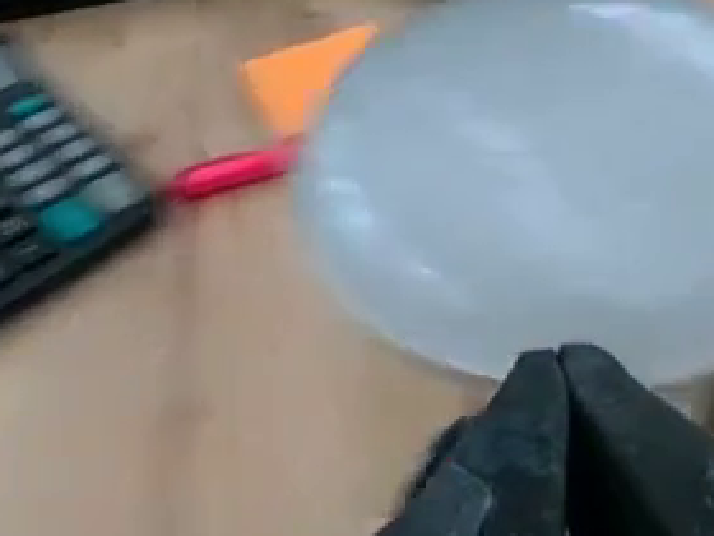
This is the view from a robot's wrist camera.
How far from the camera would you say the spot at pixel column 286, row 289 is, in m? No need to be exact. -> About 0.34 metres from the camera.
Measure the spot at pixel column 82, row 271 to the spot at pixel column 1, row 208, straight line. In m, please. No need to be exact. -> approx 0.05 metres
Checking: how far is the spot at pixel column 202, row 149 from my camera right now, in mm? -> Close to 411 millimetres.
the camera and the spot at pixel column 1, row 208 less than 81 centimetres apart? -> Yes.
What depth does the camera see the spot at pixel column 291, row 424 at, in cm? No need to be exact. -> Roughly 30 centimetres.
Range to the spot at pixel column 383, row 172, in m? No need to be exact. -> The spot at pixel column 383, row 172 sits about 0.15 metres away.
